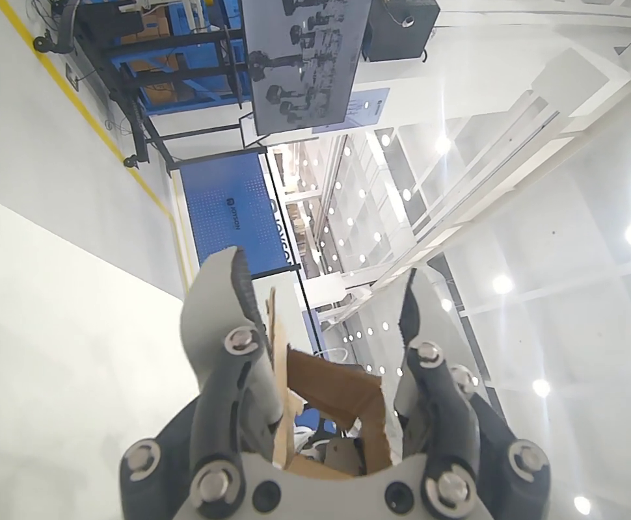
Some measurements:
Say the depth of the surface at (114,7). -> 173.6 centimetres
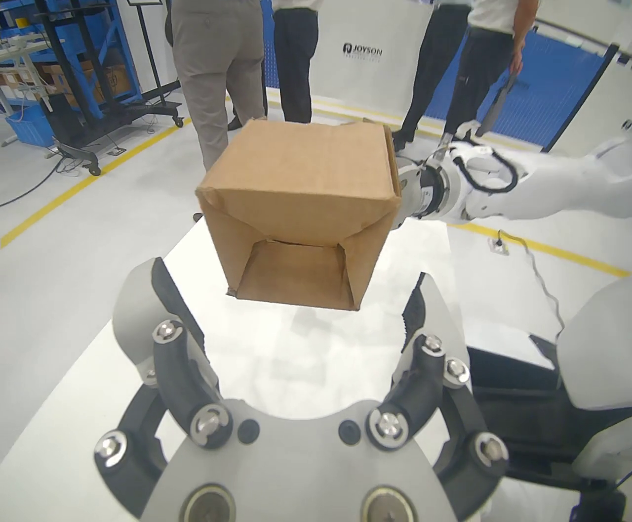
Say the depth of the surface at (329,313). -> 43.1 centimetres
